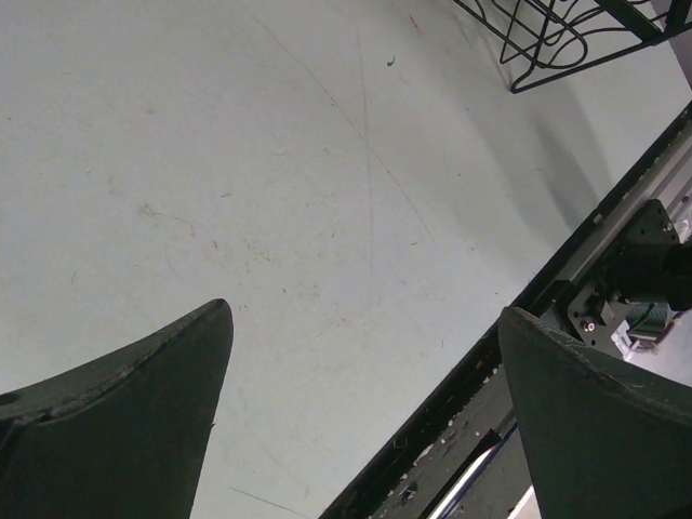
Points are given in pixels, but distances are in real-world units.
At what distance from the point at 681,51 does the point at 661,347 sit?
0.40 metres

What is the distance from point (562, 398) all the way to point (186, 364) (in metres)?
0.09

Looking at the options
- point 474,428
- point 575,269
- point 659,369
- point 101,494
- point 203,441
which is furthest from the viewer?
point 659,369

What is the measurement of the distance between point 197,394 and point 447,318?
328mm

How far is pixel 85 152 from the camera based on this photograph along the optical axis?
0.32 meters

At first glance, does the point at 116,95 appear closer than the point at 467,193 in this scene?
Yes

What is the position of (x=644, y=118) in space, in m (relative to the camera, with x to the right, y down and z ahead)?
(0.355, -0.168, 0.532)

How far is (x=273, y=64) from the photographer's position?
36.5cm

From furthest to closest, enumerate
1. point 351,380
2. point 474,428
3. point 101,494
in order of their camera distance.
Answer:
point 474,428 > point 351,380 > point 101,494

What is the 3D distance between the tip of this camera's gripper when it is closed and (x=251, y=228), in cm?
22.5

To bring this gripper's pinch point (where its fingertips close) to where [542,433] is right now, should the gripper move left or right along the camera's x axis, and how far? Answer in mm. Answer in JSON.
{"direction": "right", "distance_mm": 42}

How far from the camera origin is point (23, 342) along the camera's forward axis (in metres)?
0.30

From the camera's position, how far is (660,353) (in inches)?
20.83

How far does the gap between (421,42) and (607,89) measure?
24.4cm

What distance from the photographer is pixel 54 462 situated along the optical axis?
0.225ft

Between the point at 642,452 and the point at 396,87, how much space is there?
38.3cm

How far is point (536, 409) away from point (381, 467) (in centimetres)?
32.1

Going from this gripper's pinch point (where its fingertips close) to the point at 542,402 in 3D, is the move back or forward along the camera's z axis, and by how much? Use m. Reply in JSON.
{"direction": "back", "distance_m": 0.039}

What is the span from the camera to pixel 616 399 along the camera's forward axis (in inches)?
3.01

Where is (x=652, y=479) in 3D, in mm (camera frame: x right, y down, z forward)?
(46, 33, 67)

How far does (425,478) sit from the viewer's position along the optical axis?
0.41m

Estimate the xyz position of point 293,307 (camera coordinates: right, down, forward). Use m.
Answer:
(-0.041, 0.038, 0.368)

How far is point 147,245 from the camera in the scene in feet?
1.08

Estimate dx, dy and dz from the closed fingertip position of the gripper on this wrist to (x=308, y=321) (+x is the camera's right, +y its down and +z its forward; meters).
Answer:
(-0.035, 0.031, 0.223)

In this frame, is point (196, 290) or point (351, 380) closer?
point (196, 290)

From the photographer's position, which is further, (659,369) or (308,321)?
(659,369)

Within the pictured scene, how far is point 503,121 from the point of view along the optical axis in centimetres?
45.1
